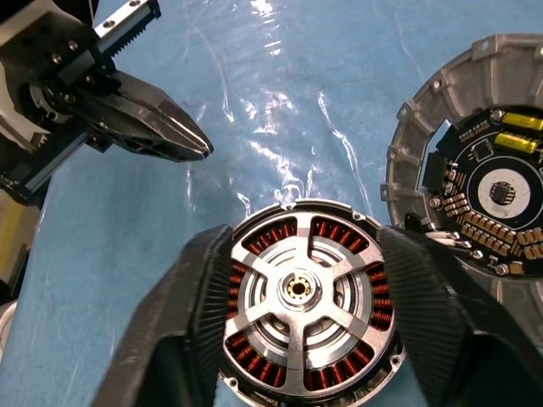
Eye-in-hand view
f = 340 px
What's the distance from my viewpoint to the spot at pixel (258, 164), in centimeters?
23.1 centimeters or so.
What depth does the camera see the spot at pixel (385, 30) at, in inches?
10.8 inches.
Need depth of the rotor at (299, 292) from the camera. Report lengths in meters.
I'd estimate 0.145 meters.
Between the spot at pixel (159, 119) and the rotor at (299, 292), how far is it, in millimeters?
Around 95 millimeters, point to point.
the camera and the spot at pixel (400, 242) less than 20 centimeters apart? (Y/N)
Y
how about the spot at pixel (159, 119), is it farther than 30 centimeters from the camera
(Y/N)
N
